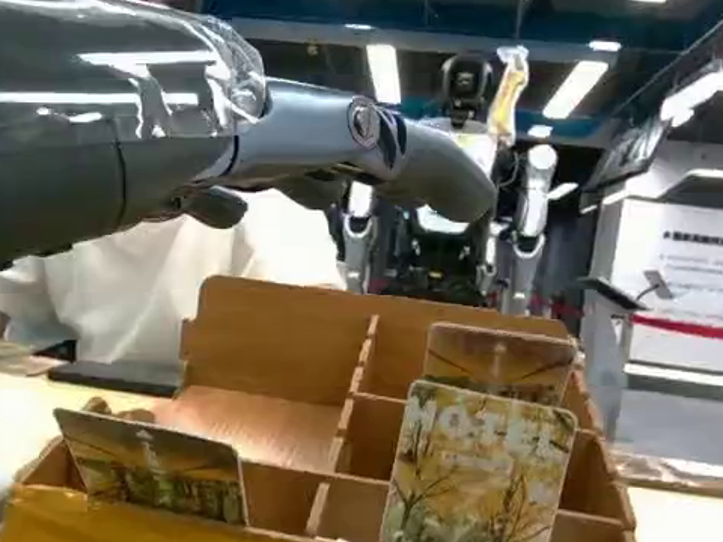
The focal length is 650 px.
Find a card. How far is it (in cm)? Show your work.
Location: (476, 475)
Edge pixels: (394, 463), (557, 498)
Size in pixels = √((557 − 394)² + (498 − 463)²) = 167 px
Actual size ≈ 5.3 cm
Distance = focal length × actual size ÷ size in pixels = 650 × 5.3 ÷ 167 = 20.6 cm
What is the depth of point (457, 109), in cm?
207.2
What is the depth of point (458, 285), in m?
2.114
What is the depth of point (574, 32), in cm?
363.0
